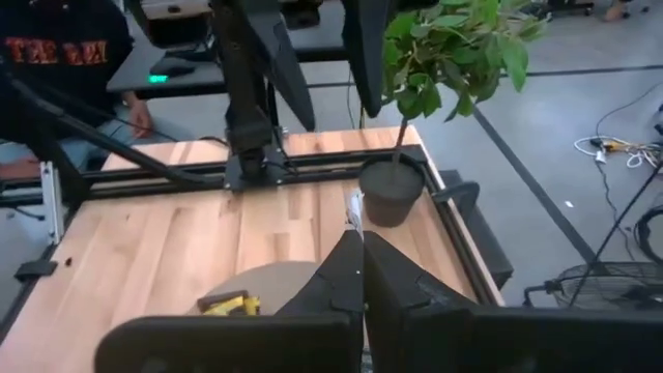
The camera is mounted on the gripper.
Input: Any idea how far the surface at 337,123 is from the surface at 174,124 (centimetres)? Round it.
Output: 104 cm
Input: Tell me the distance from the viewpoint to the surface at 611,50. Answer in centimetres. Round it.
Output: 328 cm
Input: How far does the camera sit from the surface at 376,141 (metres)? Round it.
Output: 0.83 m
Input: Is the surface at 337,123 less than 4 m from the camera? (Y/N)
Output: Y
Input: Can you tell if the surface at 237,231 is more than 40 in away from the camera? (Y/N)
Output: N
